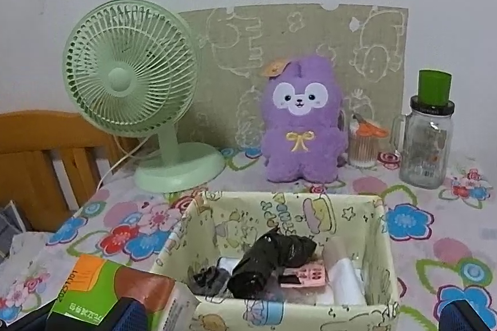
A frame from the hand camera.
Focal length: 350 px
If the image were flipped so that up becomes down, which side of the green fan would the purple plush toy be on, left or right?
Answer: Right
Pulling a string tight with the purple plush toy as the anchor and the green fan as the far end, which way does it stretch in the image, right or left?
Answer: Left
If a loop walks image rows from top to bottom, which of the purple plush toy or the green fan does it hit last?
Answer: The purple plush toy
